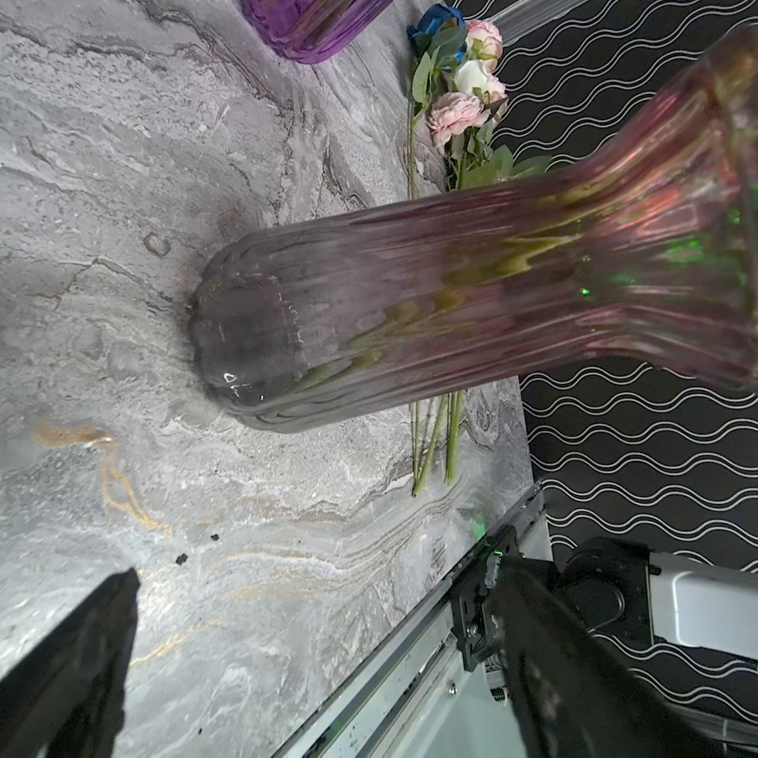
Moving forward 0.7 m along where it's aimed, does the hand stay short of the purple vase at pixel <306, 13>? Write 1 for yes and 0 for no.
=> 0
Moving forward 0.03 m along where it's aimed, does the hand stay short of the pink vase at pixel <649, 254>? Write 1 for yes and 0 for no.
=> 1
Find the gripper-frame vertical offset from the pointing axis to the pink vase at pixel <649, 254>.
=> Up by 0.057 m
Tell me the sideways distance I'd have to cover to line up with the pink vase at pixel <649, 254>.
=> Right by 0.085 m
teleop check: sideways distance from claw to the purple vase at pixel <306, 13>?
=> Left by 0.010 m
